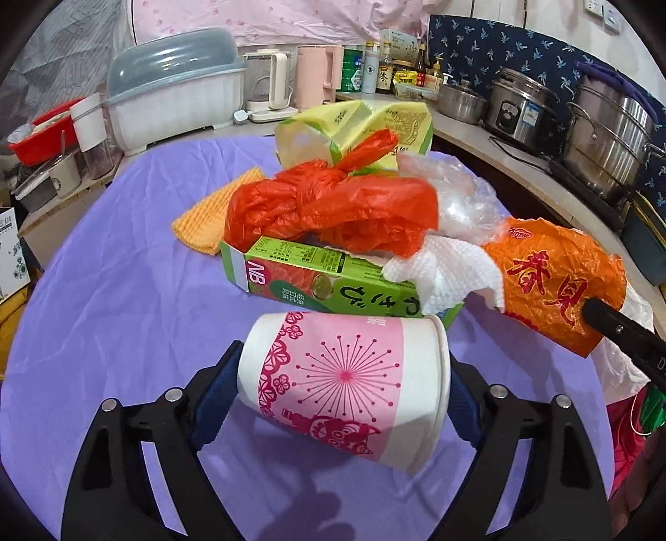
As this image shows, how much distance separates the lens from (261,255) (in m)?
0.161

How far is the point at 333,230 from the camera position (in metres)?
0.162

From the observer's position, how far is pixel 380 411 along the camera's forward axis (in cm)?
7.6

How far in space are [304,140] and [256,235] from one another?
9.2cm

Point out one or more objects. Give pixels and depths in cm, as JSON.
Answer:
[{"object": "purple cloth", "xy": [125, 271], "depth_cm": 18.4}, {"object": "orange sponge cloth", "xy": [208, 217], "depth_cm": 22.9}, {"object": "pink-and-white paper cup", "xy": [346, 383], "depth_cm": 8.4}, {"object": "dish container", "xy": [175, 92], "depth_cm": 41.2}, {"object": "yellow-green package", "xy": [354, 129], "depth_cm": 17.5}, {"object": "green carton", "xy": [316, 279], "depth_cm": 16.1}]

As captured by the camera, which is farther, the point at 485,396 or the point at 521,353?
the point at 521,353

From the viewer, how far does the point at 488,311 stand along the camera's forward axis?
20.1 cm

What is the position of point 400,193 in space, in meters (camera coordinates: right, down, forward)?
(0.035, -0.041, 0.129)

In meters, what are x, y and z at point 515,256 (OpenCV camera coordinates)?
(0.134, -0.010, 0.154)

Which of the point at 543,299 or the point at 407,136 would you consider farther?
the point at 407,136

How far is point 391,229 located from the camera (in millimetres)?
145

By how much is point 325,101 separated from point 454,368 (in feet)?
2.788

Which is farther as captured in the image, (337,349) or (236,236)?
(236,236)

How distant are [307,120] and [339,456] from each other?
0.240 metres

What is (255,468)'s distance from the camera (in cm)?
10.6

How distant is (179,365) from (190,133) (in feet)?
2.148

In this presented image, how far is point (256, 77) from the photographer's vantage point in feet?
1.847

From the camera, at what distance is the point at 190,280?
18.8 centimetres
